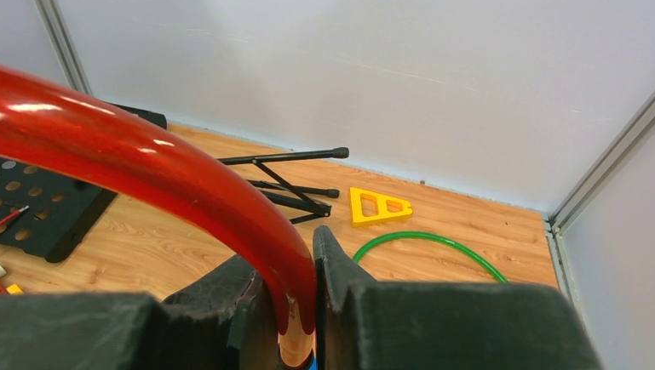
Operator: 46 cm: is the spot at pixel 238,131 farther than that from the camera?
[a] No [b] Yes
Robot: [b]
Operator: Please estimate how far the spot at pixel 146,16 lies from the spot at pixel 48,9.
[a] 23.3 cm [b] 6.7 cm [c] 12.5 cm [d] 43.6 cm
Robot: [a]
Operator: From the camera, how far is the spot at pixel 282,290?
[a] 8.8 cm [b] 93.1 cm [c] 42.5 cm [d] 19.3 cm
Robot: [a]
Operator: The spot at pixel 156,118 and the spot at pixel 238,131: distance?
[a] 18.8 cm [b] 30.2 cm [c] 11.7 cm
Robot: [a]
